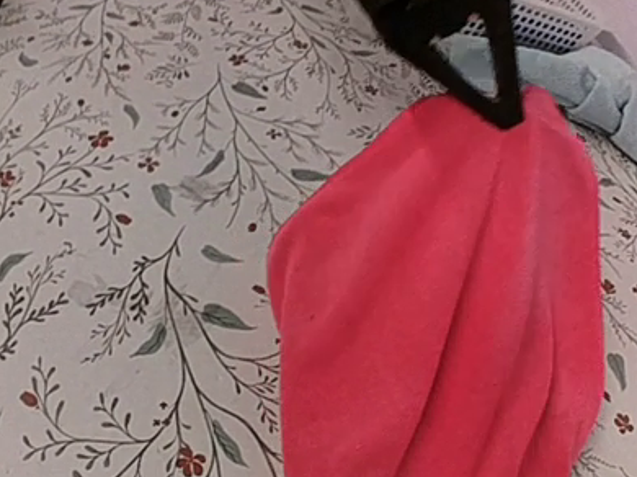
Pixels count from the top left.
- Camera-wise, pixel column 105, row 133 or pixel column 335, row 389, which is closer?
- Pixel column 335, row 389
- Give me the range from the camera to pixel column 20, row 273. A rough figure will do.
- 30 cm
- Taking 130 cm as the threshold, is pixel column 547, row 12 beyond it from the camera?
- No
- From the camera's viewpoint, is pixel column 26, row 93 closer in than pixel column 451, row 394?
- No
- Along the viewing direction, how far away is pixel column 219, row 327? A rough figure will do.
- 31 cm
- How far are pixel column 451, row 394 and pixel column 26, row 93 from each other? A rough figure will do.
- 39 cm
